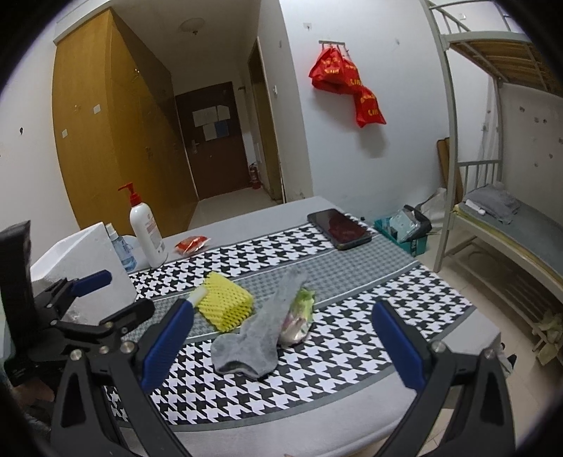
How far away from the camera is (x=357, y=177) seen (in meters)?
1.451

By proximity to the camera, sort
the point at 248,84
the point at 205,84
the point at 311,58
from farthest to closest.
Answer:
the point at 205,84 > the point at 248,84 > the point at 311,58

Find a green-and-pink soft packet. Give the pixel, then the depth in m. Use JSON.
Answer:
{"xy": [298, 316], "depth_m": 0.237}

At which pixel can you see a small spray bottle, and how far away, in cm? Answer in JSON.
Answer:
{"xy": [120, 246], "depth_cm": 41.5}

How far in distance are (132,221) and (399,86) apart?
1.890 meters

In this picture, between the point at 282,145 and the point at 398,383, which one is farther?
the point at 282,145

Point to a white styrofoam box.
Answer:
[81,260]

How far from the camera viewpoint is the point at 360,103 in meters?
1.141

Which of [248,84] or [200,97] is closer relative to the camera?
[248,84]

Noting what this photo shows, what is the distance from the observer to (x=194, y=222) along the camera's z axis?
280.8cm

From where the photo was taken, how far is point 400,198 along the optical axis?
5.349 feet

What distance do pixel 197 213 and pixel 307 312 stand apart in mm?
3195

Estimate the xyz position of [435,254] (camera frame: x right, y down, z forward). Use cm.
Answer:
(119.6, 11.8, 136.8)

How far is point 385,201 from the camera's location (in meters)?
1.608

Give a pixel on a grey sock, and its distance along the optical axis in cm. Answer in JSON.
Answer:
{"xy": [257, 334], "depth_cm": 22.7}

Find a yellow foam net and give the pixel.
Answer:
[225, 301]

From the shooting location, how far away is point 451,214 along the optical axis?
3.199 ft

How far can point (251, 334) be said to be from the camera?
23.2 centimetres

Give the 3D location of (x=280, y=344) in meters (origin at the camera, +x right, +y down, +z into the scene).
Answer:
(-0.002, 0.121, 0.227)

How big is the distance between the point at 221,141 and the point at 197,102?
2.868 ft

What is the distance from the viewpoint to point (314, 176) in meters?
1.380

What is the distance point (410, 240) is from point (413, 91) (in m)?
1.261
